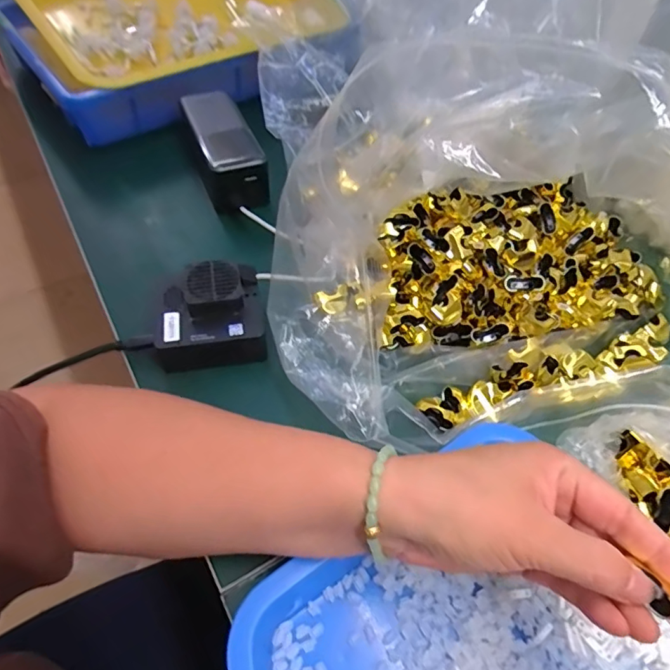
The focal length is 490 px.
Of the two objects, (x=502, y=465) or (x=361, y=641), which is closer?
(x=502, y=465)

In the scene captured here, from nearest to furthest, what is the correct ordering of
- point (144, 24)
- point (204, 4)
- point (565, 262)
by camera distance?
point (565, 262) → point (144, 24) → point (204, 4)

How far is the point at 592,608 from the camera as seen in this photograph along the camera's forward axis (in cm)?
22.0

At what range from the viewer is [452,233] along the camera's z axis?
1.271 ft

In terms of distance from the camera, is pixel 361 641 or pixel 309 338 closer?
pixel 361 641

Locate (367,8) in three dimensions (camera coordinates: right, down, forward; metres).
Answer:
(0.030, -0.297, 0.448)

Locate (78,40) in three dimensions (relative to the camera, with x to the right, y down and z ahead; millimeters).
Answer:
(-281, -323, 543)

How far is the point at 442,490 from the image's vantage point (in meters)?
0.23

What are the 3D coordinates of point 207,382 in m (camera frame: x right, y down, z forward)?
(-0.099, 0.037, 0.388)

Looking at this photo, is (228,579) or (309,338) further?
(309,338)

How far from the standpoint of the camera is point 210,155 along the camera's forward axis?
446 mm

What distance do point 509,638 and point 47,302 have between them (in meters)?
1.35

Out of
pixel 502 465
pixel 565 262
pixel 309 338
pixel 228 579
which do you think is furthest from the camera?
pixel 565 262

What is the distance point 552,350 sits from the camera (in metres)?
0.39

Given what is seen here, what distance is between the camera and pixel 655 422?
1.011ft

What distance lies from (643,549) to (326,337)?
21.0 cm

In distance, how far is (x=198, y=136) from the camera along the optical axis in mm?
446

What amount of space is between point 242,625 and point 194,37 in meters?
0.57

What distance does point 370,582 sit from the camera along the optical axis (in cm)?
28.9

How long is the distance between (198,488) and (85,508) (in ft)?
0.20

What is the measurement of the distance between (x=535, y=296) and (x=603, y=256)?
0.09m

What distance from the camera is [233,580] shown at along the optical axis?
29.0cm

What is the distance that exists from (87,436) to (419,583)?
0.672 feet
